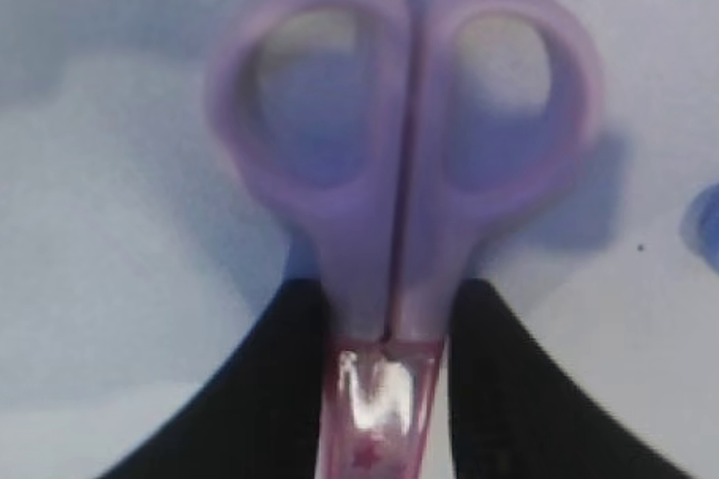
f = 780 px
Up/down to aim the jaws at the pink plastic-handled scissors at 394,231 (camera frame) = Up.
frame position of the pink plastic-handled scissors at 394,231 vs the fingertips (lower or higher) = Higher.
